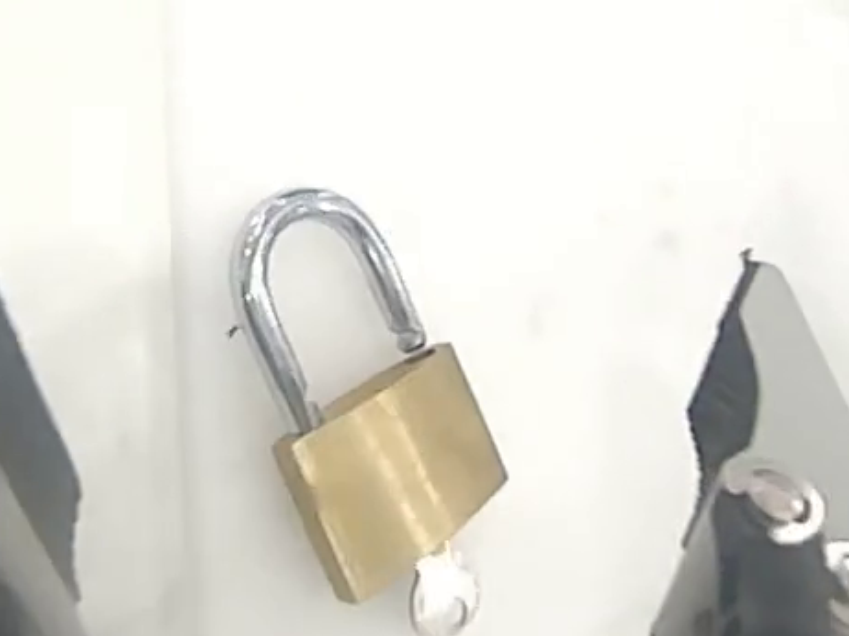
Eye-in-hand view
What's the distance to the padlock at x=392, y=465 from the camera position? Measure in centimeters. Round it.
17
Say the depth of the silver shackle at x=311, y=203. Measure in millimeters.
181
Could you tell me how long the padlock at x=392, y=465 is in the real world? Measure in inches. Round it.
4
